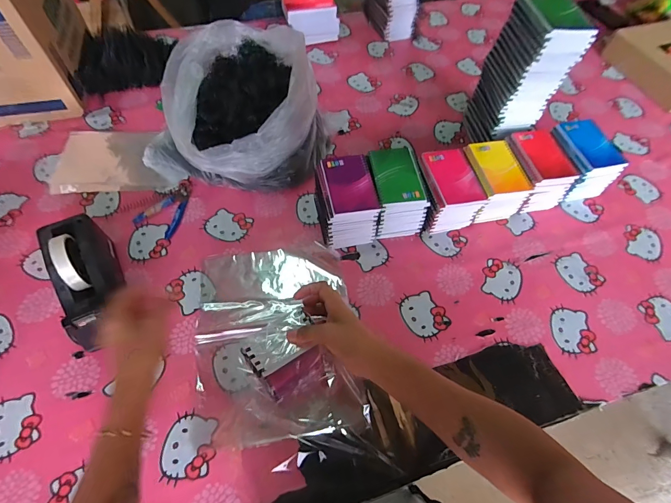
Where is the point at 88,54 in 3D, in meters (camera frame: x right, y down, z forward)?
(-0.620, -0.494, 0.925)

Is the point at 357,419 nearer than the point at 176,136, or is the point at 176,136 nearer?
the point at 357,419

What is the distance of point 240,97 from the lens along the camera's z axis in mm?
677

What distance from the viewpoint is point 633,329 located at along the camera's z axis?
62.5cm

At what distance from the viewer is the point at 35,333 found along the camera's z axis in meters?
0.592

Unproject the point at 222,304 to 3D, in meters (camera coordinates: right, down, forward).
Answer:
(-0.195, 0.093, 0.618)

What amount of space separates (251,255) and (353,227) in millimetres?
196

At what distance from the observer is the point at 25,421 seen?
52.1 cm

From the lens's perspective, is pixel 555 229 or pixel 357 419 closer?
pixel 357 419

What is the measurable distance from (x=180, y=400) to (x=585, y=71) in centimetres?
131.0

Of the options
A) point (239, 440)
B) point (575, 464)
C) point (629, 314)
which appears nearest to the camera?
point (575, 464)

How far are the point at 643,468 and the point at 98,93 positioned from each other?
2176 mm

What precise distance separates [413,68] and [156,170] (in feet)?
2.403

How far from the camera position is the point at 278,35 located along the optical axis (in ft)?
2.595

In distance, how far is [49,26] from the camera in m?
0.790

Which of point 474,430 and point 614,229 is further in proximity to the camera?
point 614,229

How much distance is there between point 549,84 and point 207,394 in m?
0.808

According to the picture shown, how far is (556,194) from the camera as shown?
2.360ft

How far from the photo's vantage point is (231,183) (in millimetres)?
744

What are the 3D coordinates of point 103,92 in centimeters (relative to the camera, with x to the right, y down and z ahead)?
(-57.7, -39.3, 91.2)

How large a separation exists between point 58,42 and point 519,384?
116.0 cm

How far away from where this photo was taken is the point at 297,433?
1.683ft

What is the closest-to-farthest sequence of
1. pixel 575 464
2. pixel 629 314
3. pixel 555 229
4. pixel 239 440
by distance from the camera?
1. pixel 575 464
2. pixel 239 440
3. pixel 629 314
4. pixel 555 229
